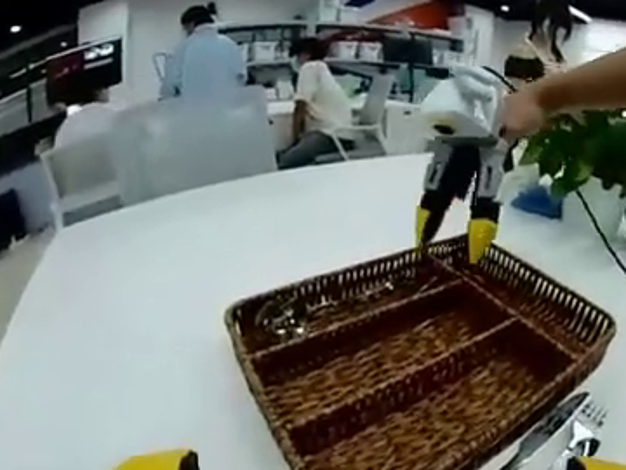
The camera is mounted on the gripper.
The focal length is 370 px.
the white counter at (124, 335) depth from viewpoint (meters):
0.42
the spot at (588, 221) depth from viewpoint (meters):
0.57
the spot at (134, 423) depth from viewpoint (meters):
0.29
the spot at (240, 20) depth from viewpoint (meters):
3.86
